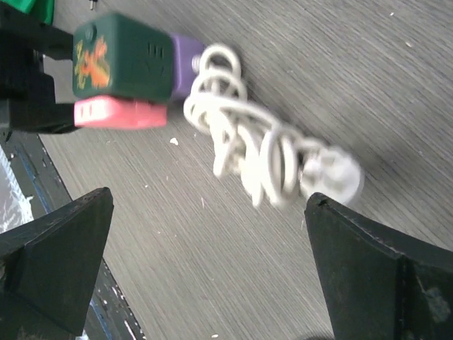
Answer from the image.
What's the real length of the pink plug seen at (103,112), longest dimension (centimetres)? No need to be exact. 7 centimetres.
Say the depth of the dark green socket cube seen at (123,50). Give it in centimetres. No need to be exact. Estimated at 23 centimetres.
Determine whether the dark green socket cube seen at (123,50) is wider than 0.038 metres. Yes
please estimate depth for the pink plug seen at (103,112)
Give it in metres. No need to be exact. About 0.24 metres.
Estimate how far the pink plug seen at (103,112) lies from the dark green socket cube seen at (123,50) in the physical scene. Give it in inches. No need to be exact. About 2 inches, straight-line.
